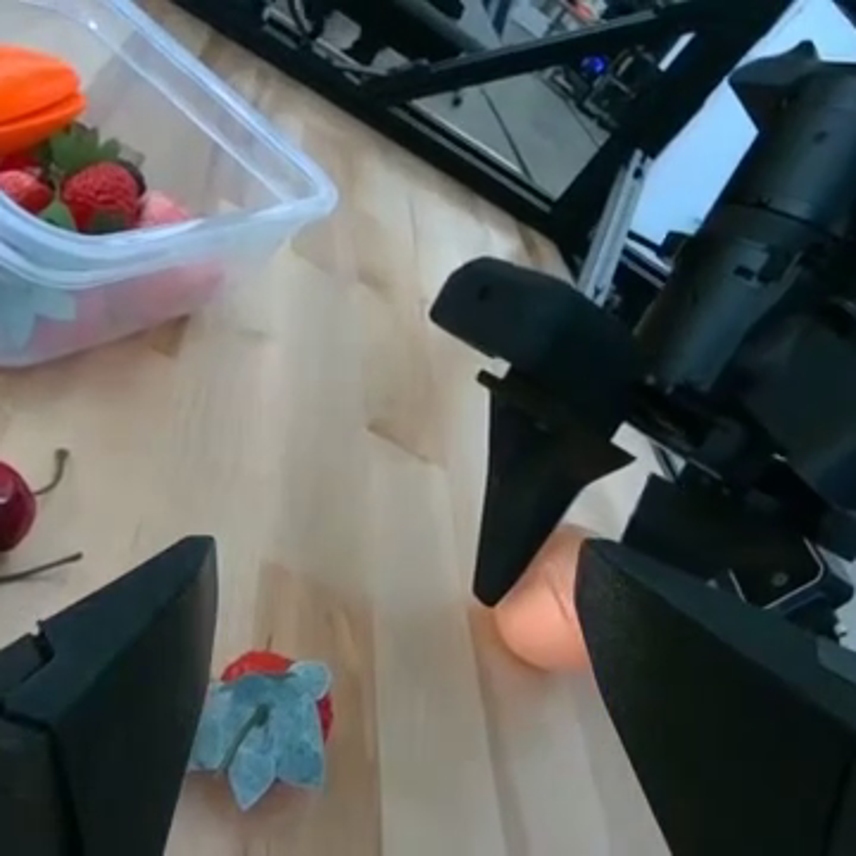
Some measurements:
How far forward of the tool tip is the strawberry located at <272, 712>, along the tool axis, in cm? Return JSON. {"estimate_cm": 6.4}
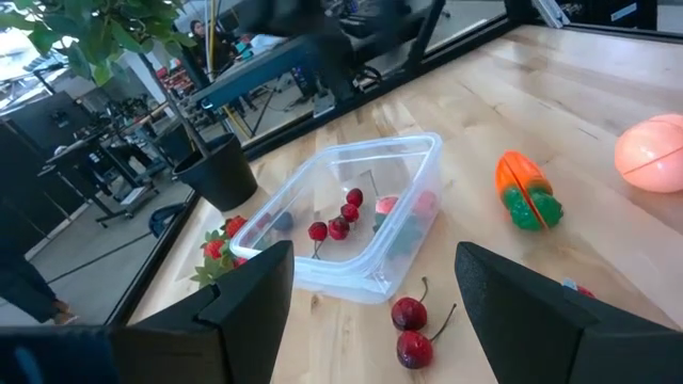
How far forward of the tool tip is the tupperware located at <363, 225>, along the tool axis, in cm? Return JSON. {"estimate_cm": 23.9}
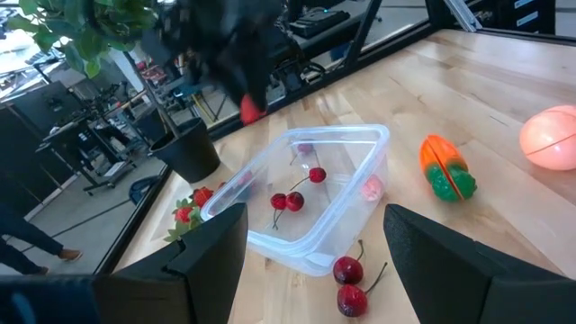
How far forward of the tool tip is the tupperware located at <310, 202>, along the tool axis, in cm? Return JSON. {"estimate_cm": 22.5}
